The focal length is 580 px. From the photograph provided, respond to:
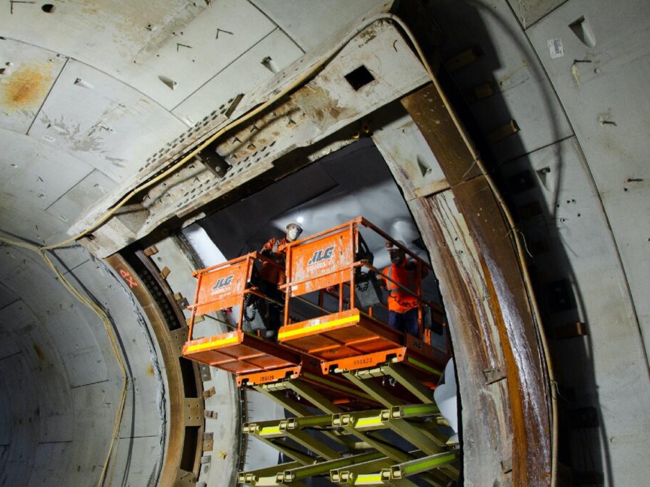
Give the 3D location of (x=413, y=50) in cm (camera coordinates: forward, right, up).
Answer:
(401, 62, 134)

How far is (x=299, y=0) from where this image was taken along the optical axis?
14.5 ft

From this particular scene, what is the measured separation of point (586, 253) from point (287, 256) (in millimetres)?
3011

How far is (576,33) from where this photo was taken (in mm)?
3849

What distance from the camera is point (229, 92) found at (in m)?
5.36

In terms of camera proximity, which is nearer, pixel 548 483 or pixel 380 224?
pixel 548 483

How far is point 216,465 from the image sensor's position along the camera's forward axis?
7.33 m

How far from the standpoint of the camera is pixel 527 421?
13.2 feet

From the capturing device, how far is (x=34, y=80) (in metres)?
5.61

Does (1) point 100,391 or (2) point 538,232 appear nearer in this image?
(2) point 538,232

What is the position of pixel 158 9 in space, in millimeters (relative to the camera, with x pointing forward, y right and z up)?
(4772, -1372, 1929)

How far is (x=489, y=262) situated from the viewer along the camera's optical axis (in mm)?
4304

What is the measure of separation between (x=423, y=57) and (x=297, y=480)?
4980mm

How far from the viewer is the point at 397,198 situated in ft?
22.5

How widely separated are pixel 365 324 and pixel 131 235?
3.11m

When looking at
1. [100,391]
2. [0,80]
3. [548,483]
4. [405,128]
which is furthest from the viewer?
[100,391]

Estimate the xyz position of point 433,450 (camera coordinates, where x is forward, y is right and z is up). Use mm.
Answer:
(5872, 1103, -2107)

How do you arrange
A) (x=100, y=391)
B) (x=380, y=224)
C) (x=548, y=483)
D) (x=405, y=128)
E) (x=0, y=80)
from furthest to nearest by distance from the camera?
(x=100, y=391)
(x=380, y=224)
(x=0, y=80)
(x=405, y=128)
(x=548, y=483)

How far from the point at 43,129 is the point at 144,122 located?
3.84ft

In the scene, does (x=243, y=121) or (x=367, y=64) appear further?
(x=243, y=121)

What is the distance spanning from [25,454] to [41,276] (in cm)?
424

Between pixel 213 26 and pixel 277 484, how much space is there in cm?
480

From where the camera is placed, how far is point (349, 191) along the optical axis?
6.97m
